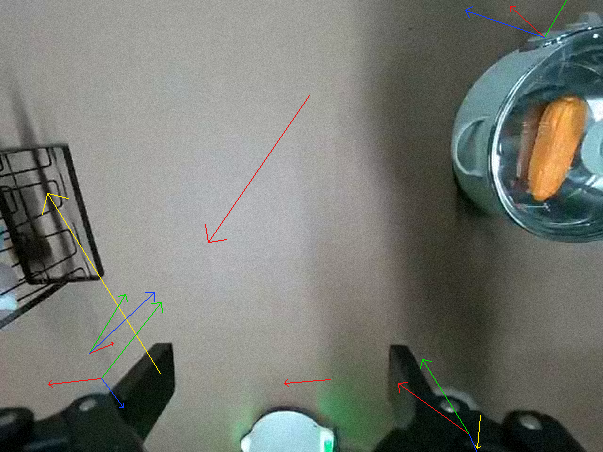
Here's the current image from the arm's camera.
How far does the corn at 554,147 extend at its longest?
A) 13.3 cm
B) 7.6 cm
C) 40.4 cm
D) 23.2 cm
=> A
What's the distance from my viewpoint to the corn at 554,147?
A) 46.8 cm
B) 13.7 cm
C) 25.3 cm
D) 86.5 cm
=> A
